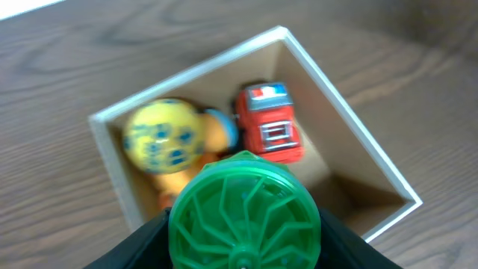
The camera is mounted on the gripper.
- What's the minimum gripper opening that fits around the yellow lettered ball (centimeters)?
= 6.3
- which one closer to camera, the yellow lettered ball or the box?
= yellow lettered ball
